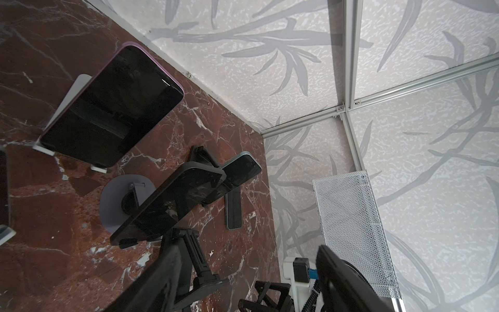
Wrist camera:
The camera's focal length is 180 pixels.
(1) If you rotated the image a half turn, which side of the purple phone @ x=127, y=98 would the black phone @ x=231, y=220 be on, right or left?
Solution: Left
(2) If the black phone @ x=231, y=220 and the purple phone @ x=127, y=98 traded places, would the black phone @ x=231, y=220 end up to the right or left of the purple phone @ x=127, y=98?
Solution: Left
